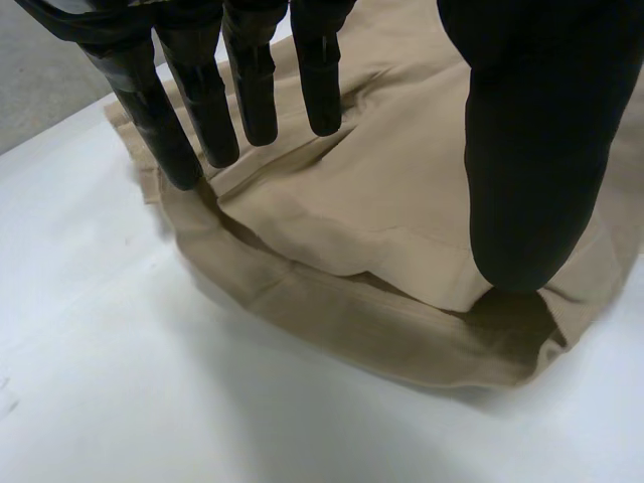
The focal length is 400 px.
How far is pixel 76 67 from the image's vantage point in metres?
0.662

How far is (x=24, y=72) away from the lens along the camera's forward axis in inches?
24.38

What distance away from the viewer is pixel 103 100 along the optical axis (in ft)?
2.241

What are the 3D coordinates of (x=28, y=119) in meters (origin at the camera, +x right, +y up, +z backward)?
(-0.482, 0.206, -0.641)

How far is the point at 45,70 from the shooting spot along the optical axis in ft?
2.084

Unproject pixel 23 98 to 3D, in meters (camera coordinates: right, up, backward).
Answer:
(-0.480, 0.236, -0.628)

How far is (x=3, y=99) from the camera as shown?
2.008ft

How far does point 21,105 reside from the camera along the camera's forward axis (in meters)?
0.629

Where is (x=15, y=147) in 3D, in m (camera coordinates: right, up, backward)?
(-0.498, 0.158, -0.634)

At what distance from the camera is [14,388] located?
21.5 centimetres

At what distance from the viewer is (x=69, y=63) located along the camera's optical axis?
2.143 feet

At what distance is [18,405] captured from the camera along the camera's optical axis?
0.675ft
